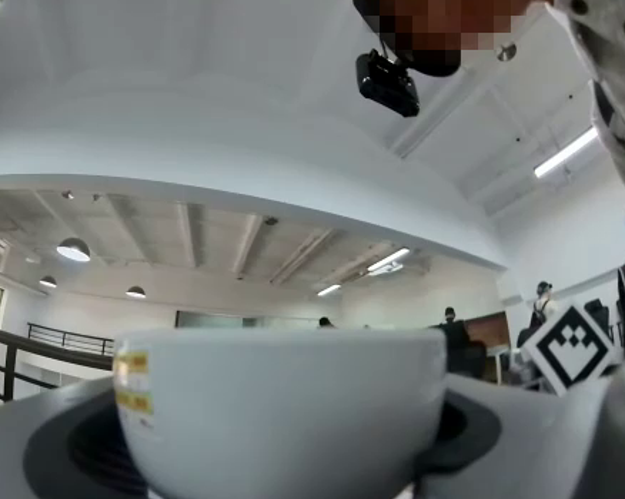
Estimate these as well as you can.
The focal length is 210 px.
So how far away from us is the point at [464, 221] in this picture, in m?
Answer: 3.260 meters.
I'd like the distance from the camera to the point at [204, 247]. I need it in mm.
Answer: Close to 5391 millimeters.
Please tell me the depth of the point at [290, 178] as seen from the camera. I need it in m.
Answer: I'd say 1.859 meters.
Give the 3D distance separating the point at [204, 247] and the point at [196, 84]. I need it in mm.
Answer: ~4300 millimeters
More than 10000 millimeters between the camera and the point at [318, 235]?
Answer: no
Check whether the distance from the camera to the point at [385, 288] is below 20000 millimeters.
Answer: yes
